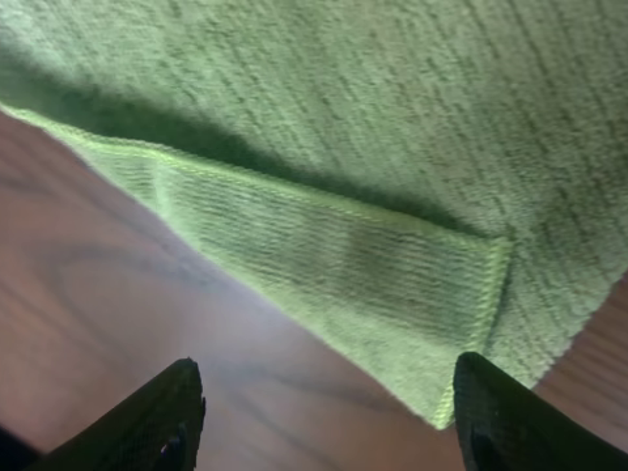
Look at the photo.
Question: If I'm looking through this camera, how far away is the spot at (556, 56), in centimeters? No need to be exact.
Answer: 10 centimeters.

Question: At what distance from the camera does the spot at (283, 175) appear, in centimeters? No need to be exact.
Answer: 13 centimeters.

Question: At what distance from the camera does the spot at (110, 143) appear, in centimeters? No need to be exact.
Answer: 13 centimeters.

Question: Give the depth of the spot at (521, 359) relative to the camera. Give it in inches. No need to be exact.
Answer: 5 inches.

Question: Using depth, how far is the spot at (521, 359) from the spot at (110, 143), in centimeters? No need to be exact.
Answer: 14 centimeters.

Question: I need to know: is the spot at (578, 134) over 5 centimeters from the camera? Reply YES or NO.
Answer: YES.

